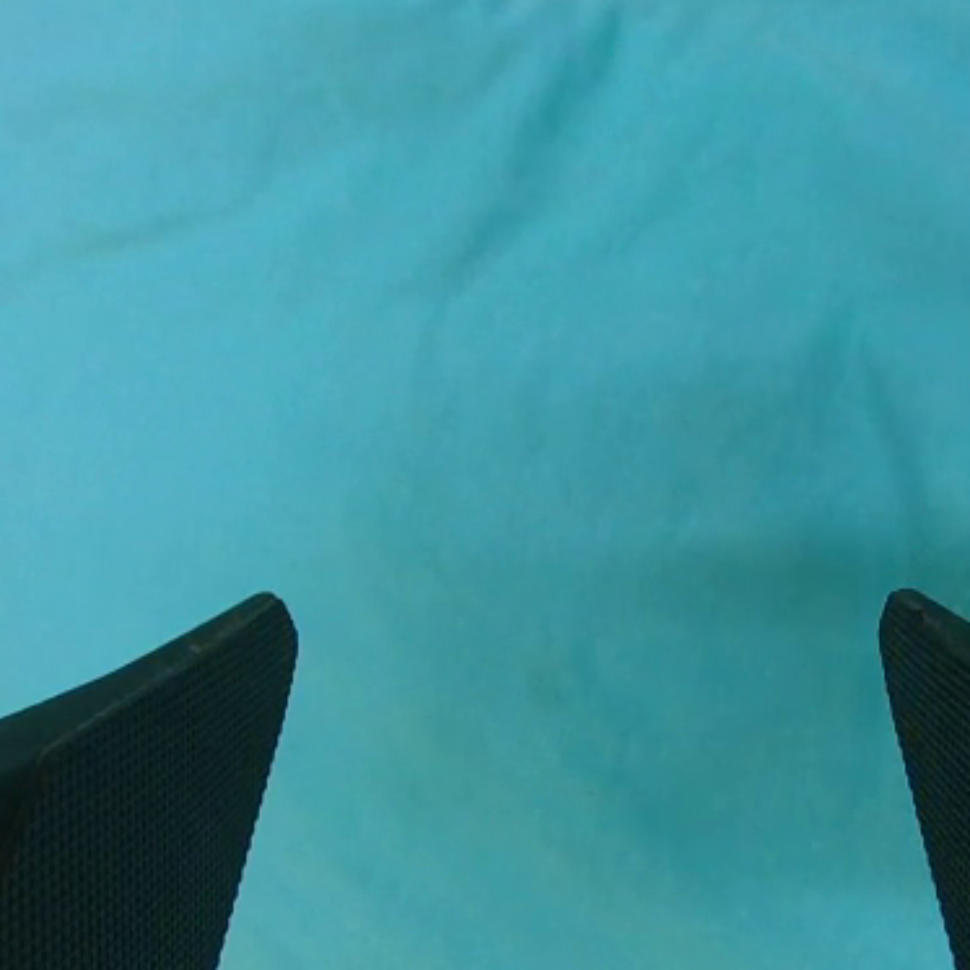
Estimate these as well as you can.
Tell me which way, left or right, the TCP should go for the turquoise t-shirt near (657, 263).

Right.

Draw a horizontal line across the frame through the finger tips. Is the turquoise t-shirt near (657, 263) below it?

No.

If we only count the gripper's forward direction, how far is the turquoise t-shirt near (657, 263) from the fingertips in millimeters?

111 mm.

